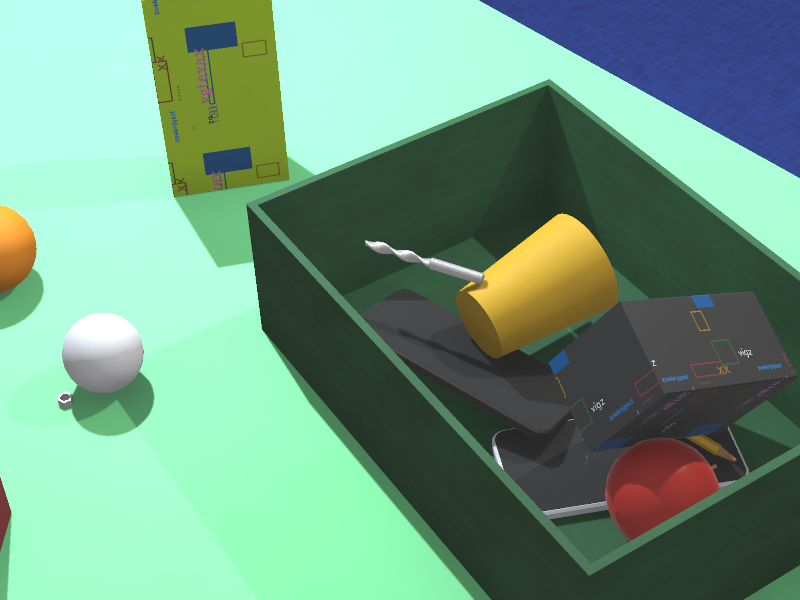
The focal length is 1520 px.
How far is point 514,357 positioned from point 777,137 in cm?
173.5

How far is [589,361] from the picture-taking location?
93.0cm

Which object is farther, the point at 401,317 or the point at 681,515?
the point at 401,317

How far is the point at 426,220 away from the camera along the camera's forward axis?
1.147 metres

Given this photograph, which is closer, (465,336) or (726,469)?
(726,469)

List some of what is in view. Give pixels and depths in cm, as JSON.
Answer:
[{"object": "ball", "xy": [102, 353], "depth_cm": 104.1}]

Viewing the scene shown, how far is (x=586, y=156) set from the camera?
112.8 centimetres

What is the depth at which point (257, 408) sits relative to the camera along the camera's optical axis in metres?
1.064

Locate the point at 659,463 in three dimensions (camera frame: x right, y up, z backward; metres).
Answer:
(0.157, -0.099, -0.919)

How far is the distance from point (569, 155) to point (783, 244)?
18.4 cm

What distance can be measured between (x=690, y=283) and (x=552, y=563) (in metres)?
0.311

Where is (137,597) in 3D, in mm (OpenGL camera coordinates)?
(-164, -186, -948)

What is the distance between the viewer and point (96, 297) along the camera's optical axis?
1.154m

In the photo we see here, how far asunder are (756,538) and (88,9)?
86.8 cm

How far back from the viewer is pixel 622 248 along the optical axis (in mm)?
1136

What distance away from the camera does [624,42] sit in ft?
9.508

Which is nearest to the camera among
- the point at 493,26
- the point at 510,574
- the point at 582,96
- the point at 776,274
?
the point at 510,574

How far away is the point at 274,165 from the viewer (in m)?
1.240
